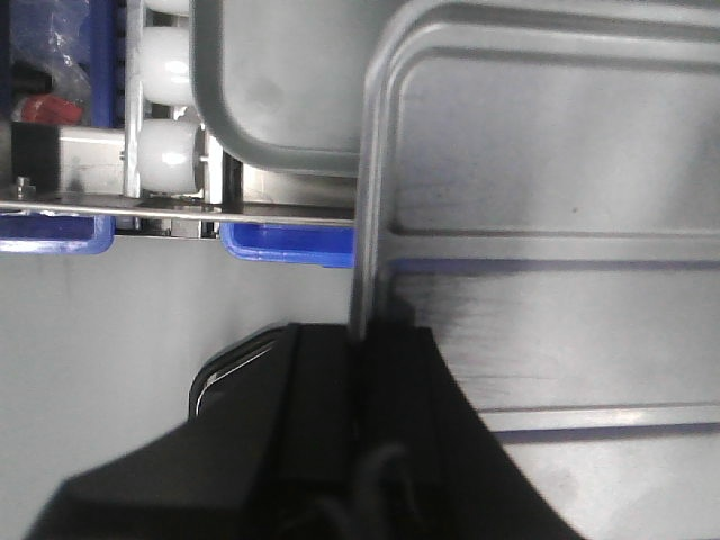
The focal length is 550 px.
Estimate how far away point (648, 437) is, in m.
0.15
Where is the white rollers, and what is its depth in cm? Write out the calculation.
Position in the image: (163, 57)
Edge pixels: (163, 27), (163, 104)
Apparent span = 104 - 27 = 77 px
Real span ≈ 3.3 cm
Depth = focal length × real span / apparent span = 550 × 3.3 / 77 = 23.6 cm
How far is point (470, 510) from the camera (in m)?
0.07
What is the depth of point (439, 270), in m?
0.13
